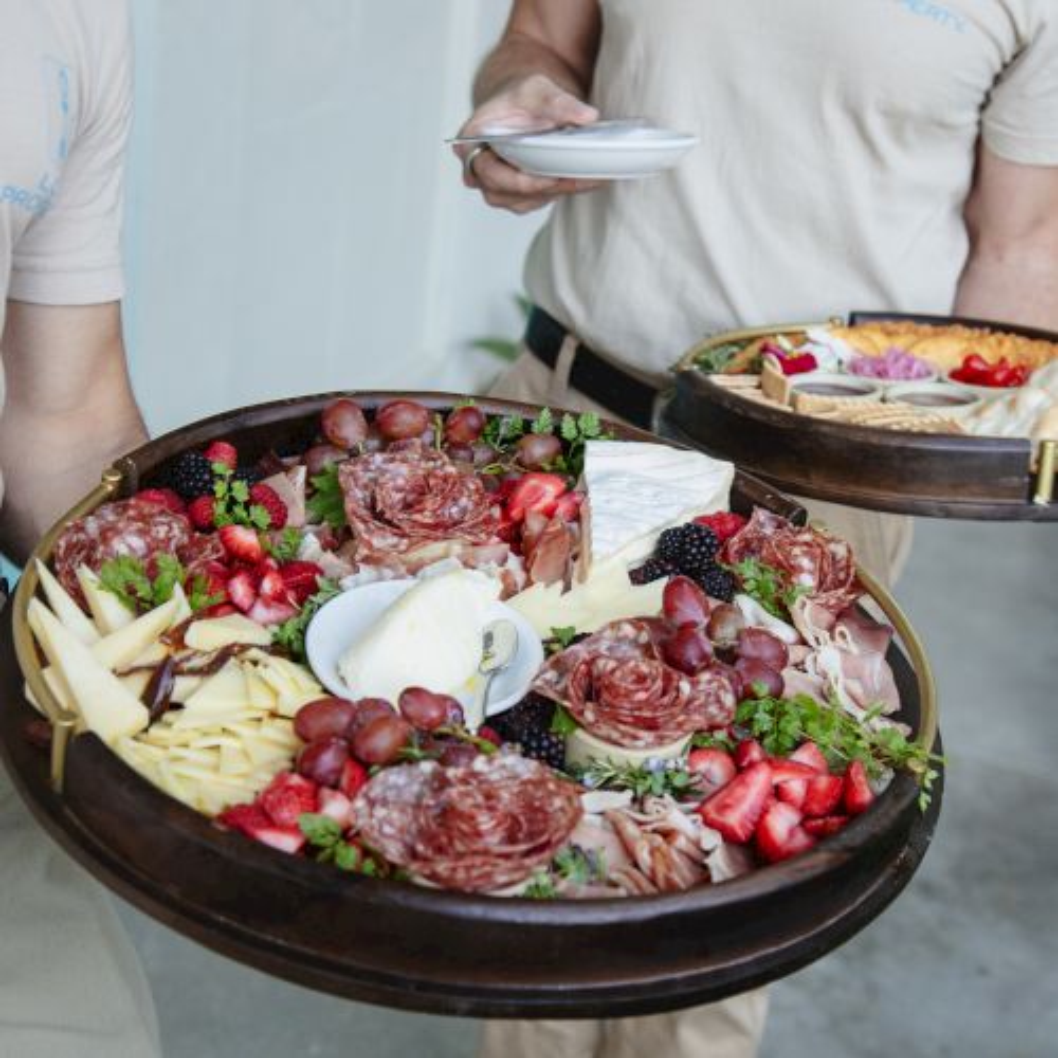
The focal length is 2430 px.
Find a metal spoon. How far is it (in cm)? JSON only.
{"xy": [491, 665], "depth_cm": 116.2}
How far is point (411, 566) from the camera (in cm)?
122.9
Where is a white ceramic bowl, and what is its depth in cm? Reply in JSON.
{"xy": [373, 608], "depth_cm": 118.5}
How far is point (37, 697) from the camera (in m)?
1.077
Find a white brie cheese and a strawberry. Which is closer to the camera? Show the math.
White brie cheese: pixel (646, 494), depth ≈ 130.4 cm
Strawberry: pixel (739, 803), depth ≈ 109.5 cm
Depths: 109.5 < 130.4
Closer: strawberry
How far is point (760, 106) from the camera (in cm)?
167.1
